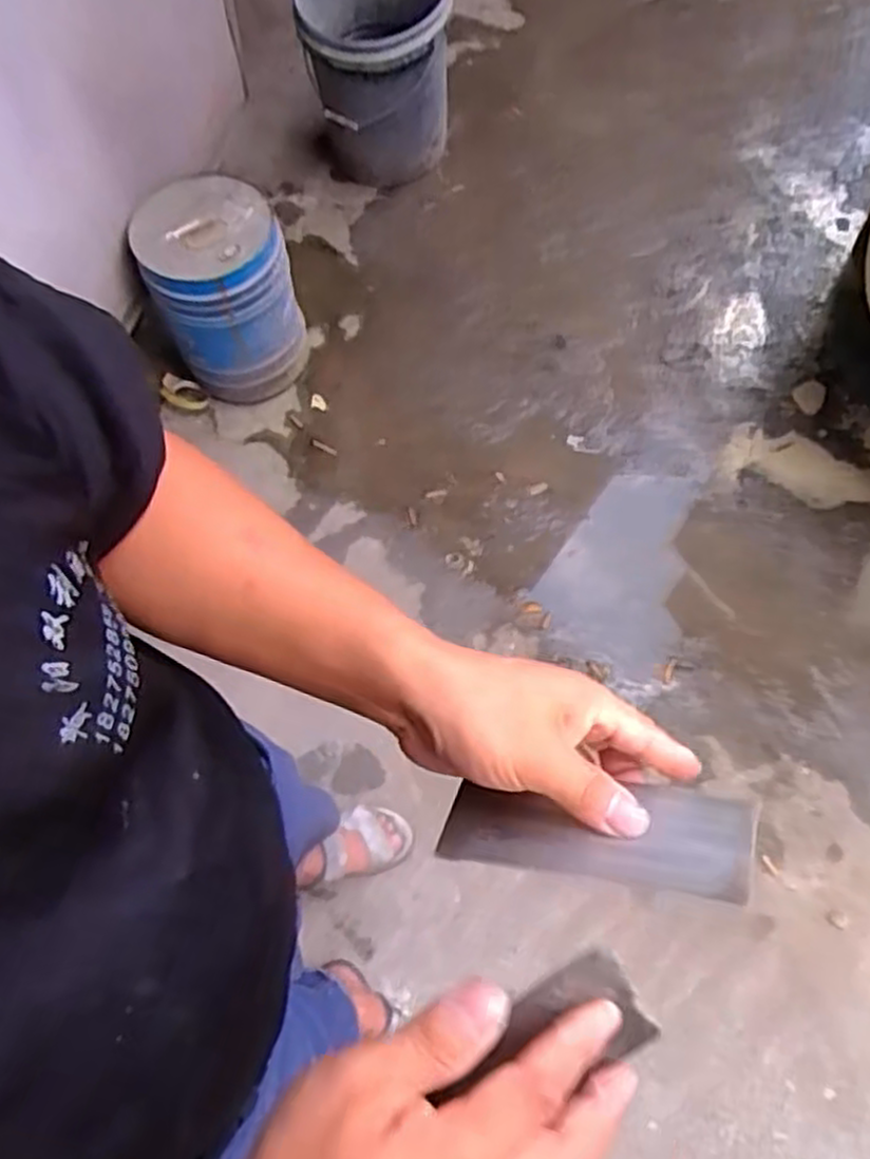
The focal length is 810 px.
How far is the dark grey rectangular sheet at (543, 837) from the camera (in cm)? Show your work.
Edges: (452, 804), (754, 852)
Real size ≈ 13.8 cm
Size in the image = √((754 - 452)² + (852 - 804)²) = 306 px
Depth = focal length · real size / size in the image = 810 · 13.8 / 306 = 36.5 cm
